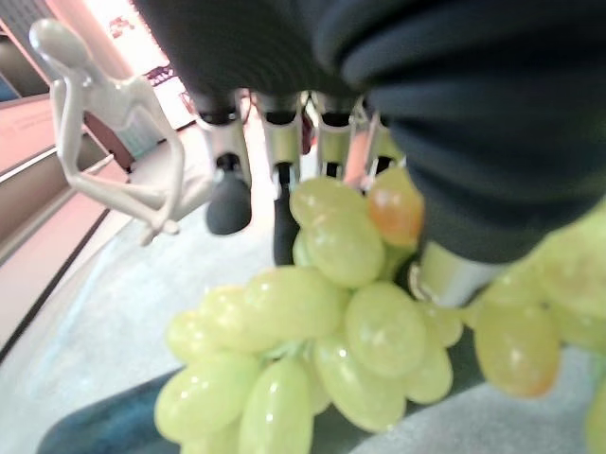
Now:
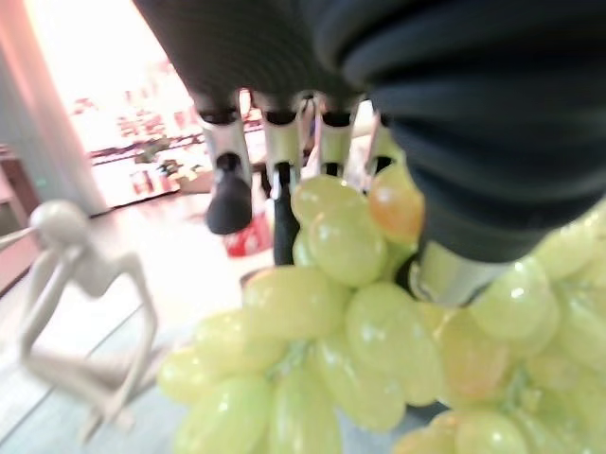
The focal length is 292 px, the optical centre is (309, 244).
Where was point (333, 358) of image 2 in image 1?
moved
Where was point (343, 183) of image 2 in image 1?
moved
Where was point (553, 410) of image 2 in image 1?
out of view
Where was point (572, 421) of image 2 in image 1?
out of view
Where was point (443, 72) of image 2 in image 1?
on the gripper
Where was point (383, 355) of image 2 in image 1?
moved
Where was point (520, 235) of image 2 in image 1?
on the gripper
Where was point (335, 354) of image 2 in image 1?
moved
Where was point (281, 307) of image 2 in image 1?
moved
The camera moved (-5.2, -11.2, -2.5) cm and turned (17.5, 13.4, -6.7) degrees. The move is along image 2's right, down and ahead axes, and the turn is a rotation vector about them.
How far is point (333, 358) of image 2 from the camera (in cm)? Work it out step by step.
Same point in image 1: it moved, so can't triangulate
Estimated depth ≈ 9.3 cm
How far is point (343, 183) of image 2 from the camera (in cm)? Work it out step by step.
Same point in image 1: it moved, so can't triangulate
Estimated depth ≈ 11.6 cm
